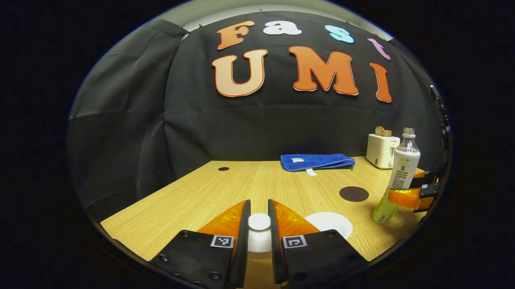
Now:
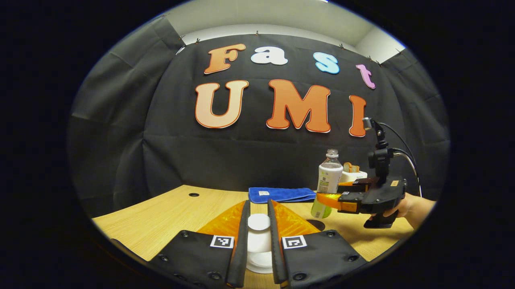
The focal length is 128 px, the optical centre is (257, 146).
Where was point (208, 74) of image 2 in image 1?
[222, 49]
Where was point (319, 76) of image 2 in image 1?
[336, 44]
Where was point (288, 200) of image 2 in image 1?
[323, 167]
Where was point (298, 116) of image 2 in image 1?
[325, 79]
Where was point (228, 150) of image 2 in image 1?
[256, 118]
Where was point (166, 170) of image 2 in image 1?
[192, 148]
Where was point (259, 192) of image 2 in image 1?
[292, 159]
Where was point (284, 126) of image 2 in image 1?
[312, 88]
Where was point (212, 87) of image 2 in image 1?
[229, 59]
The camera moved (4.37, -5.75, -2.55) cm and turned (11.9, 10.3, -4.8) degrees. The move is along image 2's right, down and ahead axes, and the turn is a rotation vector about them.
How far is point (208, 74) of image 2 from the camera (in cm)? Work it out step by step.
Match in image 1: (222, 49)
Lens distortion: too large to triangulate
Depth ≈ 64.4 cm
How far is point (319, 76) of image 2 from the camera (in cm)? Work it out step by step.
Match in image 1: (336, 44)
Lens distortion: too large to triangulate
Depth ≈ 62.6 cm
